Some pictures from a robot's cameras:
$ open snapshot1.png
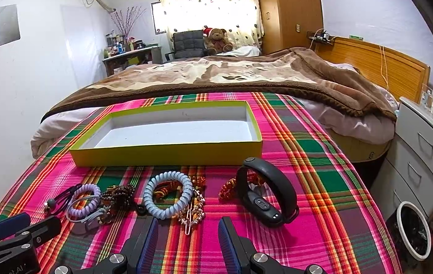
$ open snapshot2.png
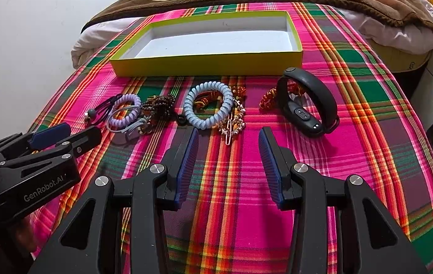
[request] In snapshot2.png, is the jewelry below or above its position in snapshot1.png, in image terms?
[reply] above
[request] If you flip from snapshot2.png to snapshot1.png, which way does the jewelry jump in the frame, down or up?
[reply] down
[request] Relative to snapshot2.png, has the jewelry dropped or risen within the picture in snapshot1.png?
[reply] dropped
